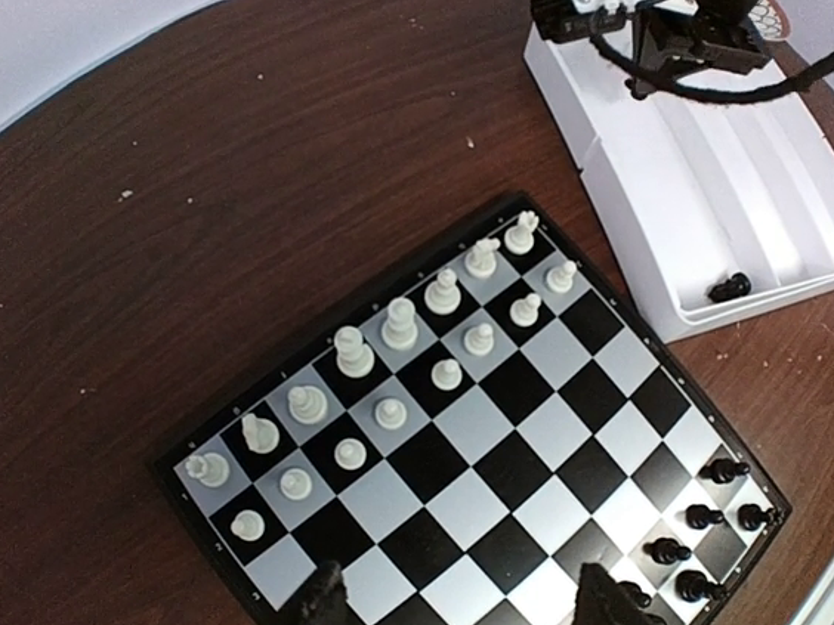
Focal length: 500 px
Input: Robot, how far up or down in your own frame do you need to shift to line up with the black pawn at (695,588)?
Output: Down: 14.0 cm.
Input: Suppose you drive the end effector forward by 34 cm. Would you still come up short of the board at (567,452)? (yes/no)
Output: No.
Input: How far is it, along the gripper's heading, from the fingertips to the black pawn at (695,588)?
Output: 9.0 cm.
Input: Does the end effector need a leftward or rightward shift to align with the black pawn at (695,588)?
Output: Right.
Input: Is the closest approach of the TCP's axis to the board within 4 cm? (yes/no)
Output: No.
